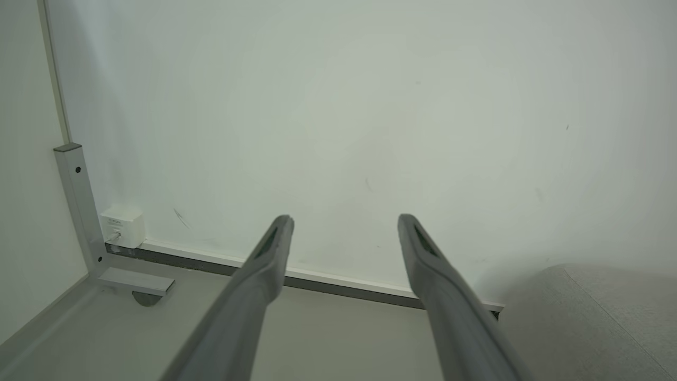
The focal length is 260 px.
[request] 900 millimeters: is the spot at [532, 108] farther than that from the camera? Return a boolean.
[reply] false
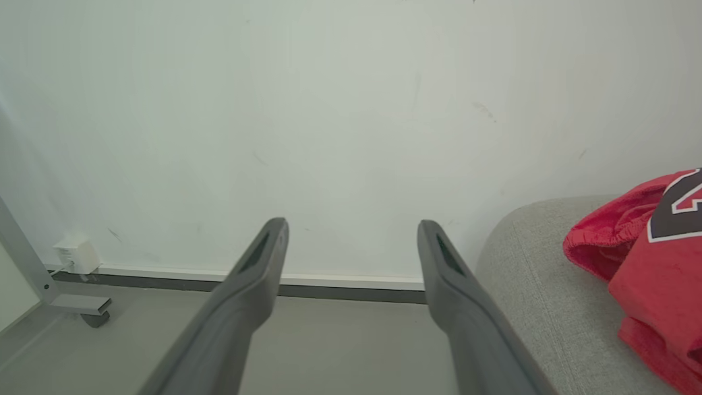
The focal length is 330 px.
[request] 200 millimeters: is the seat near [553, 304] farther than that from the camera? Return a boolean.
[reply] true
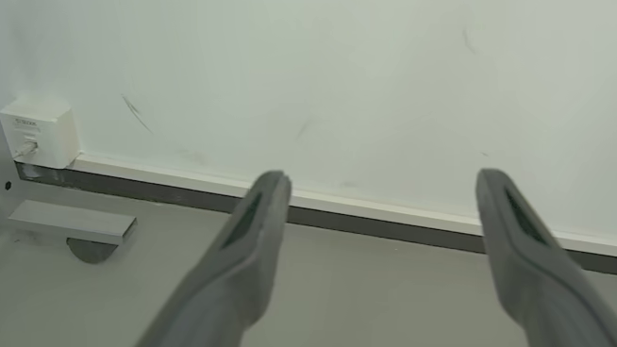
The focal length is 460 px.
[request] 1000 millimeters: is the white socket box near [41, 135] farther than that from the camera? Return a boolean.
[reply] false
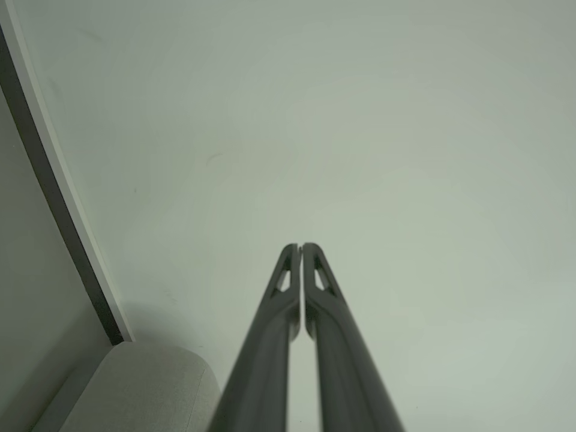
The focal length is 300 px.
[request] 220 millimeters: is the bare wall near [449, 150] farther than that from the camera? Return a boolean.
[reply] true
